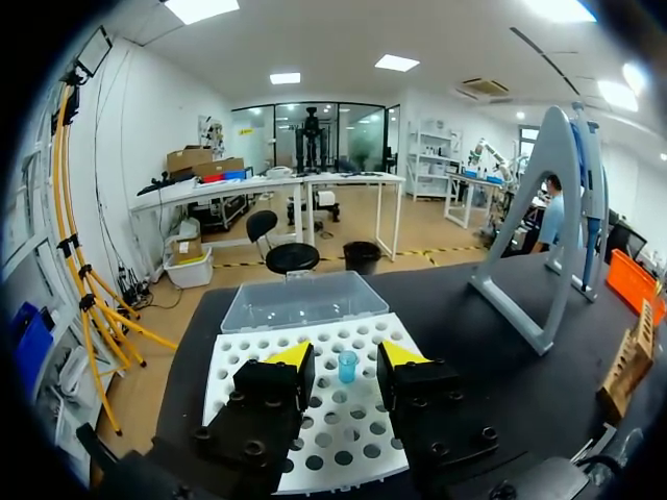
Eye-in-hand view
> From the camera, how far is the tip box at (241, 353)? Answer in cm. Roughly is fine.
12
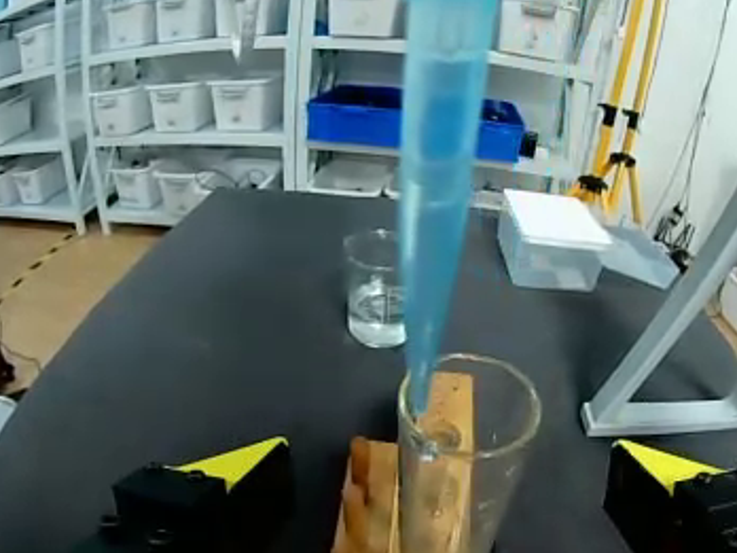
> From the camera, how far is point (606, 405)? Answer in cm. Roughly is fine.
28
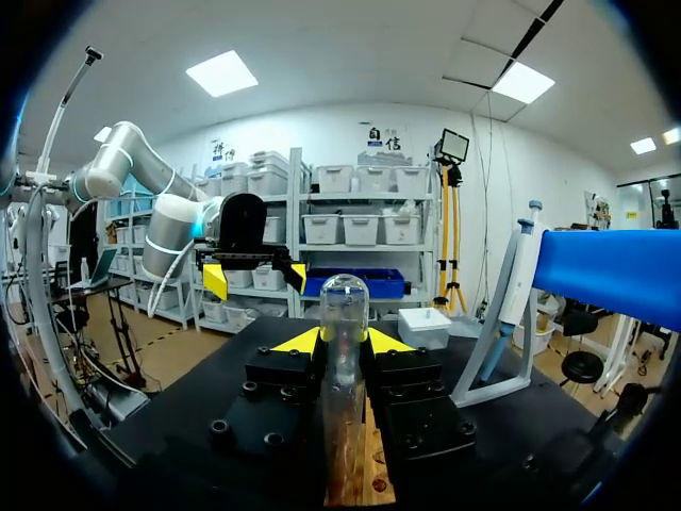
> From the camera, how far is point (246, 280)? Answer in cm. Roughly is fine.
196
